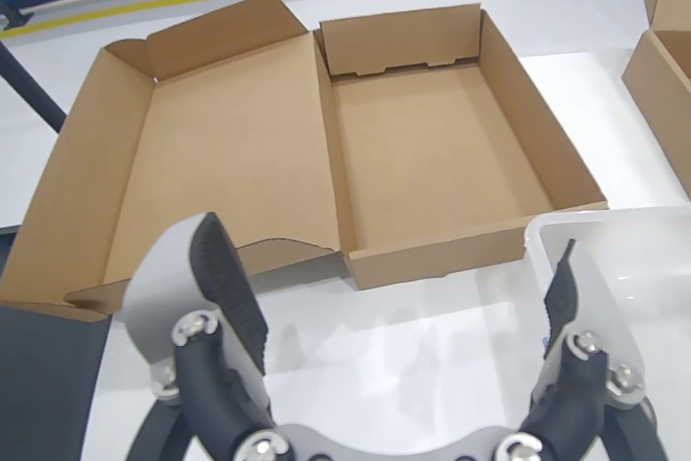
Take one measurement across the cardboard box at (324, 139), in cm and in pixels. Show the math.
True size ~ 46.1 cm
Endpoints: (44, 172), (551, 114)
Size in the image = sqrt((551 - 44)**2 + (172 - 114)**2) = 510 px
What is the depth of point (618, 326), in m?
0.089
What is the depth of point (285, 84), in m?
0.372
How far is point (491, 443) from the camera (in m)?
0.063
